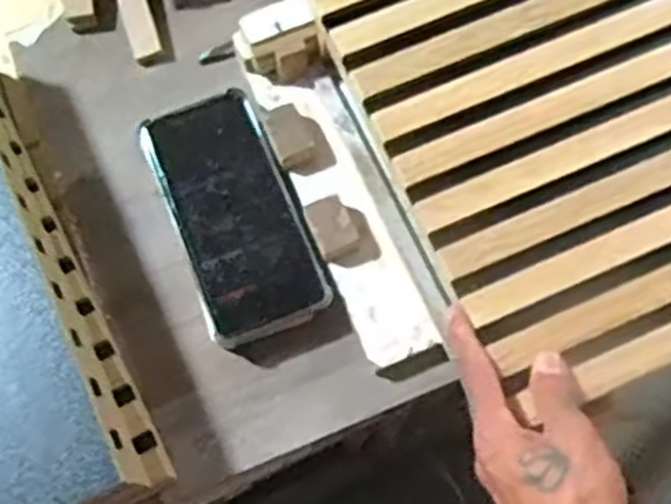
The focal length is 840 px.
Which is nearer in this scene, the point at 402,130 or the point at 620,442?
the point at 402,130

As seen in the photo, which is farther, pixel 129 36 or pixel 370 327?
pixel 129 36

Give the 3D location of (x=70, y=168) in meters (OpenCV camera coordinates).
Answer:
(-0.188, -0.059, 0.585)

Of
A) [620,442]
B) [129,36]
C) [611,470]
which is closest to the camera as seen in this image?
[611,470]

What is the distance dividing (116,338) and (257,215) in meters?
0.124

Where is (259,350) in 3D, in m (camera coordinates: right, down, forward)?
(-0.049, 0.064, 0.539)

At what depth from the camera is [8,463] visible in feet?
1.417

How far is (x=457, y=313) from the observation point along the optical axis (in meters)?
0.502

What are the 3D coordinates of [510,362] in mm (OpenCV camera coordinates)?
(103, 65, 495)

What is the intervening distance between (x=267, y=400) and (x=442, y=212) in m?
0.162

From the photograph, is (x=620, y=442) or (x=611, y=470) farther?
(x=620, y=442)

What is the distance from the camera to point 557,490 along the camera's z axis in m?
0.423

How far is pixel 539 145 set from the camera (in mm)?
541

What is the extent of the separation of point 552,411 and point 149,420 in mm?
239

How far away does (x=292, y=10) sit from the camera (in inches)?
22.39

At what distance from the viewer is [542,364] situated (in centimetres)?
48.7

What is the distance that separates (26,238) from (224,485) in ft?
0.628

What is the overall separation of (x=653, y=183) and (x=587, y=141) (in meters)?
0.048

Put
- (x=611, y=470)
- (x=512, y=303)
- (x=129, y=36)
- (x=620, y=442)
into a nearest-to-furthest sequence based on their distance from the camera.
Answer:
(x=611, y=470), (x=512, y=303), (x=129, y=36), (x=620, y=442)

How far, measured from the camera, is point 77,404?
44.4 cm

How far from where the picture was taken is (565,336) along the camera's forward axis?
1.665 ft

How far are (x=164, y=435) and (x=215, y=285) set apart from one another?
0.322 ft

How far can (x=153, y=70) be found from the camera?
1.994ft
